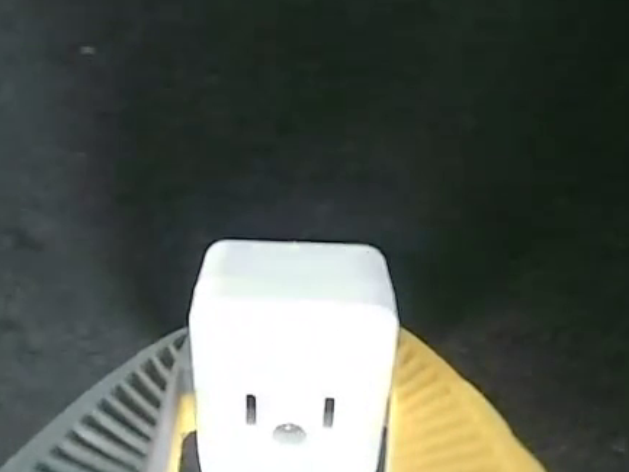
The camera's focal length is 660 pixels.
What's the distance from my viewpoint to the spot at pixel column 481, row 286? [meters] A rough figure will do. Digits only. -> 0.14
Guess how far the white outlet socket near column 294, row 388 is from the lens. [meters] A rough figure will do. Digits only. -> 0.11
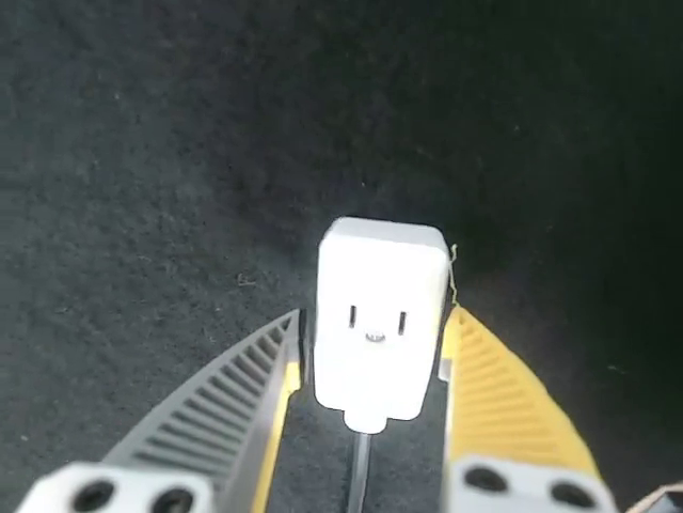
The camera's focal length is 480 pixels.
What's the distance from my viewpoint to the white outlet socket near column 382, row 284? [meters] A rough figure will do. Digits only. -> 0.11
Guess how far the spot at pixel column 573, row 442 is from the lens. [meters] A rough figure will do. Digits only. -> 0.08
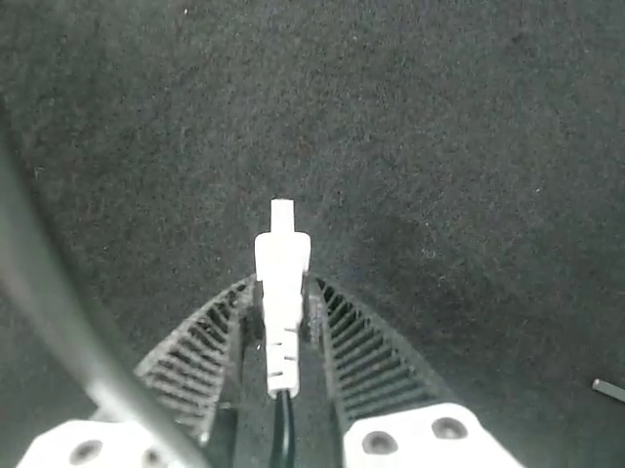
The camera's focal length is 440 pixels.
What's the distance from my viewpoint to the white two-prong plug near column 281, row 255? [meters] A rough figure will do. Digits only. -> 0.13
Guess how far the spot at pixel column 341, row 90 is from the lens. [meters] A rough figure will do. Digits only. -> 0.19
